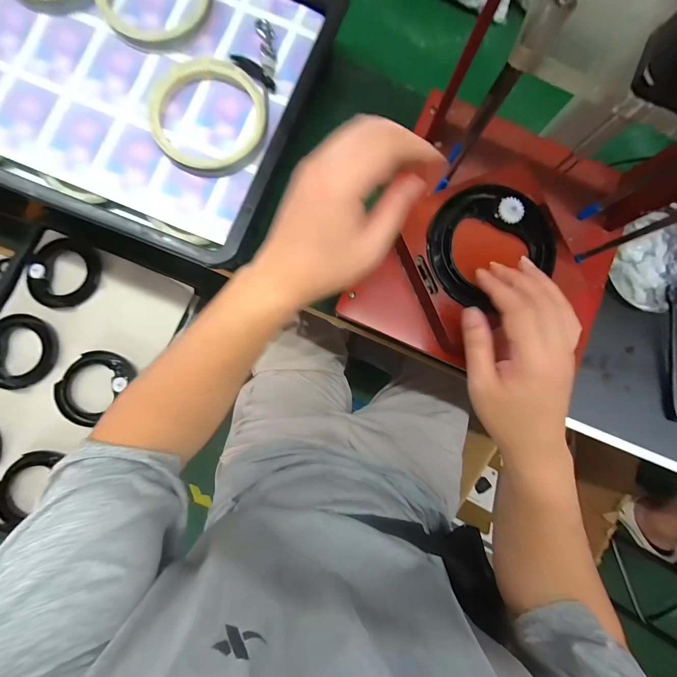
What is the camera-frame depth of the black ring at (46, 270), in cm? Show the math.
Edge pixels: (26, 273), (102, 273)
True size across the view ≈ 14.3 cm
Size in the image = 102 − 26 = 76 px
Focal length ≈ 300 px
Depth = focal length × true size / size in the image = 300 × 14.3 / 76 = 56.4 cm
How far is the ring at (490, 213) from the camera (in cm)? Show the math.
Edge pixels: (426, 248), (556, 248)
True size across the view ≈ 13.6 cm
Size in the image = 556 − 426 = 130 px
Depth = focal length × true size / size in the image = 300 × 13.6 / 130 = 31.4 cm
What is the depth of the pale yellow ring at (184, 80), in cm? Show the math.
Edge pixels: (147, 116), (268, 116)
True size across the view ≈ 13.3 cm
Size in the image = 268 − 147 = 121 px
Depth = focal length × true size / size in the image = 300 × 13.3 / 121 = 33.0 cm
